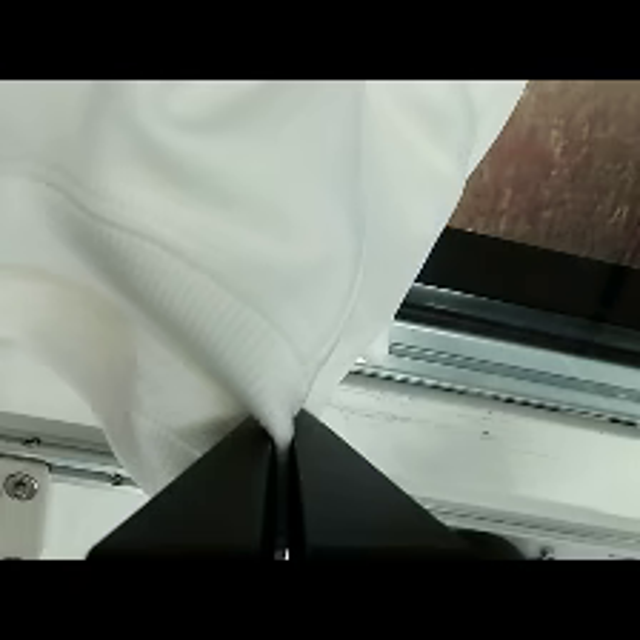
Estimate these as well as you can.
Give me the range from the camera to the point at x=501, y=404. 42.0 cm
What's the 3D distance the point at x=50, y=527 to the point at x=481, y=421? 29.9 cm
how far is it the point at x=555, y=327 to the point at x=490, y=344 4.0 cm
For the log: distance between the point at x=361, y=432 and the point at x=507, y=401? 9.5 cm
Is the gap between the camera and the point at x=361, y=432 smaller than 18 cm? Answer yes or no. no
